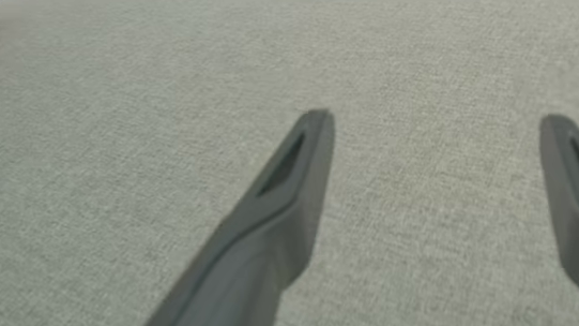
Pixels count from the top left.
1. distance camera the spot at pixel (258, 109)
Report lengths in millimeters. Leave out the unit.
267
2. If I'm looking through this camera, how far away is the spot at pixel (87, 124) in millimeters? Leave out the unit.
307
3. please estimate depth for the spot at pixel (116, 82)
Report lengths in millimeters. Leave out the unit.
339
